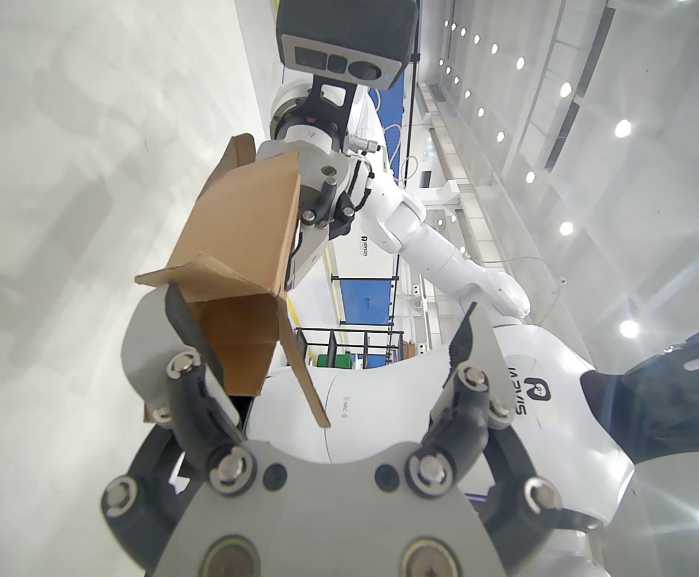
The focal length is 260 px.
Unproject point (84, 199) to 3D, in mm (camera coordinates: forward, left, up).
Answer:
(207, 210, 79)

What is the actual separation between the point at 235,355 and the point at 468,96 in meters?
7.215

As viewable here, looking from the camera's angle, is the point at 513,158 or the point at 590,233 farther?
the point at 513,158

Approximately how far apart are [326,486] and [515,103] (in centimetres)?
605.2

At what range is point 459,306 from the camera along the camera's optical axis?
572mm

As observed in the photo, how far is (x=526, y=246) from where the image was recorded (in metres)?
4.159

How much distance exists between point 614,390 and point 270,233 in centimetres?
50.2

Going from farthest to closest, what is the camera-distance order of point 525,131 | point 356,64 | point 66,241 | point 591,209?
point 525,131 → point 591,209 → point 66,241 → point 356,64

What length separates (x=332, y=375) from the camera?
0.557 m

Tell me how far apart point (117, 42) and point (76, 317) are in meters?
0.255

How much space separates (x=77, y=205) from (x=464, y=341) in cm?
29.5

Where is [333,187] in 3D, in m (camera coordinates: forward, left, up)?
(0.181, 0.000, 0.073)

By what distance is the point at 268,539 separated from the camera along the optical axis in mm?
48

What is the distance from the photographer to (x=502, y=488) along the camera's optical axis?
67 millimetres

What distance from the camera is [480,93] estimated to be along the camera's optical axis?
194.80 inches

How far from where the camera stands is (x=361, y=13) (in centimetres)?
11.2

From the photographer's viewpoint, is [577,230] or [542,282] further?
[542,282]

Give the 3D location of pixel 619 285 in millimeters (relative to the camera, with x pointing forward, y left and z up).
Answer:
(2856, -3371, 90)

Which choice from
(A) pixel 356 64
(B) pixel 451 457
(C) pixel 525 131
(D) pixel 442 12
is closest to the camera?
(B) pixel 451 457

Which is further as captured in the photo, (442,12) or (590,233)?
(442,12)

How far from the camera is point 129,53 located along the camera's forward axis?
23.1cm

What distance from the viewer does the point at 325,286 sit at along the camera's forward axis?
12.863 feet
